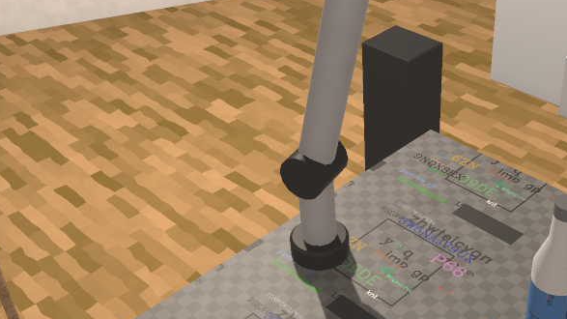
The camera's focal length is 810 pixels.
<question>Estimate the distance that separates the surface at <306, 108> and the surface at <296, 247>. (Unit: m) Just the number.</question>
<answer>0.23</answer>
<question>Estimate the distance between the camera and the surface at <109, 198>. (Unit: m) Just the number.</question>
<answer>2.73</answer>
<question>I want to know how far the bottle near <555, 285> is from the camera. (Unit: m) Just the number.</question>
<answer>0.94</answer>
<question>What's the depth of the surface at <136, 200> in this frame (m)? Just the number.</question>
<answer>2.71</answer>
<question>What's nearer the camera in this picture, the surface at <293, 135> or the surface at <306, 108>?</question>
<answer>surface at <306, 108></answer>
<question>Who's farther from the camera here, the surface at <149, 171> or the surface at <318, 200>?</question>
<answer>surface at <149, 171></answer>
